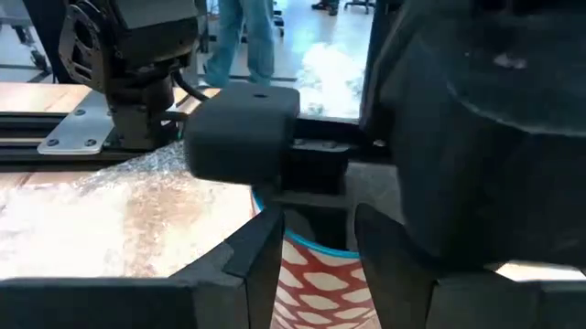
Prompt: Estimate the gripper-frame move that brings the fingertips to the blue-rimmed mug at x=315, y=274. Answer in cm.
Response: Left by 0.2 cm / down by 2.5 cm / back by 0.0 cm

